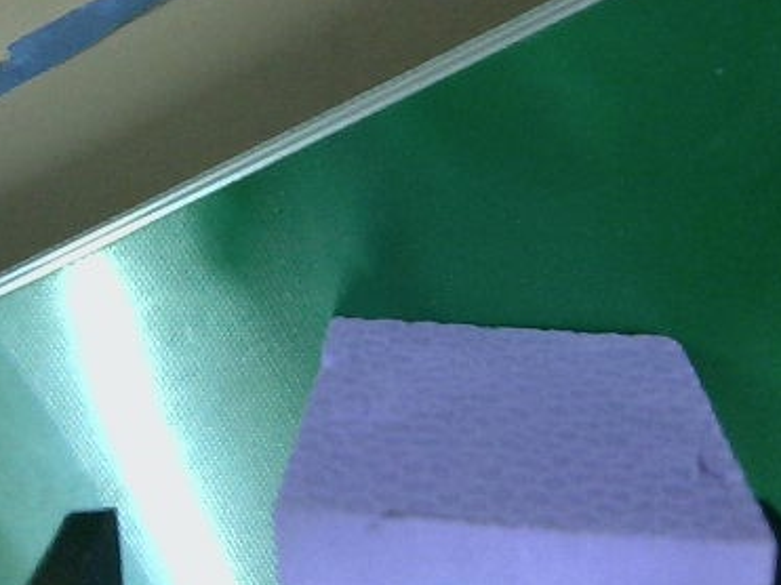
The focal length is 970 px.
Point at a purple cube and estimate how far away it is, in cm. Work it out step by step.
Location: (510, 499)
Edges: (281, 498), (752, 498)
Apparent size = 752 - 281 = 471 px
Physical size ≈ 6.3 cm
Depth = focal length * physical size / apparent size = 970 * 6.3 / 471 = 13.0 cm
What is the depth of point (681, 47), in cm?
16.0
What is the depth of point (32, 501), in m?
0.19
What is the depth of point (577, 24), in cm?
16.1
